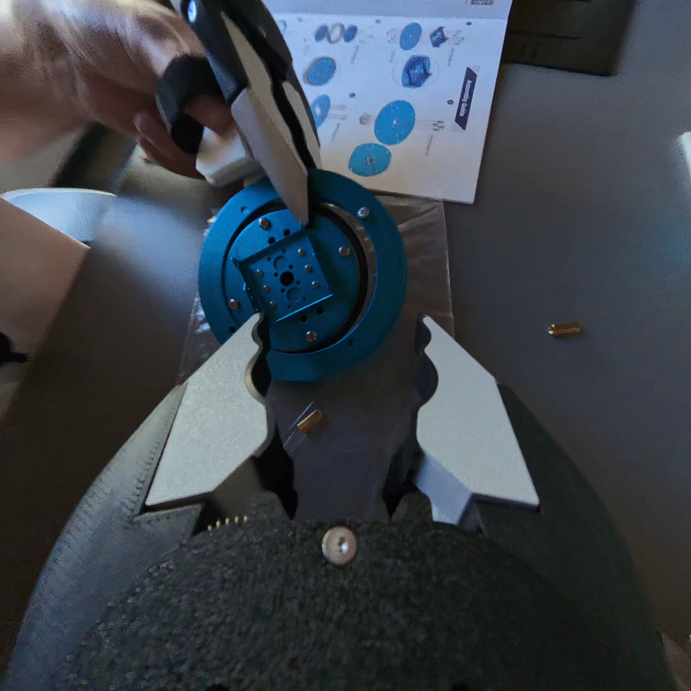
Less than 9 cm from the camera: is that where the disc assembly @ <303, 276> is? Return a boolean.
false
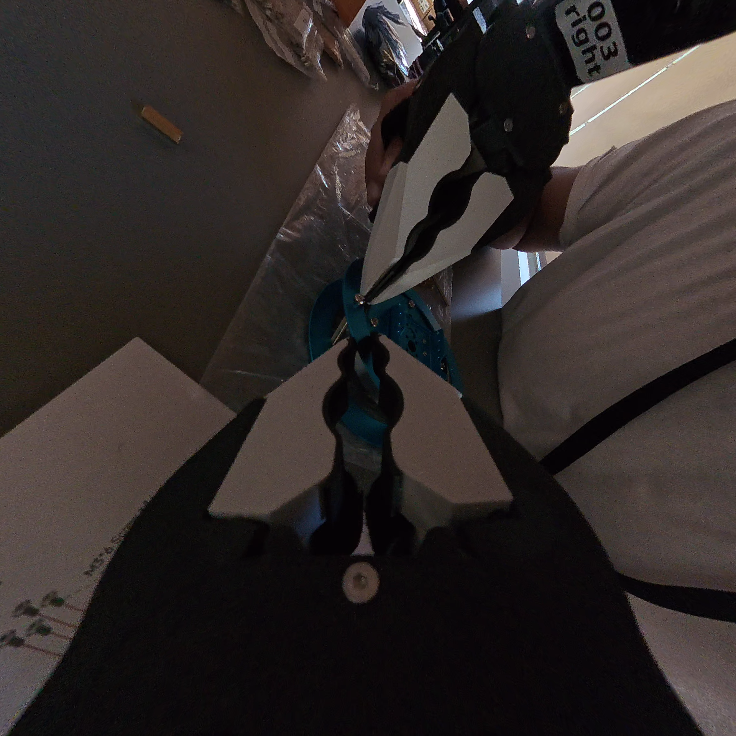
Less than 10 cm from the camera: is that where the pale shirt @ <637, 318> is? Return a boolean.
false
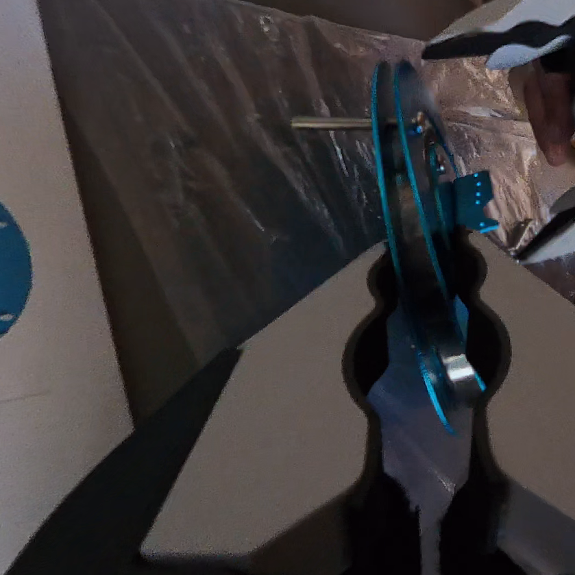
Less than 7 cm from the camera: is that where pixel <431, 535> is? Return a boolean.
false
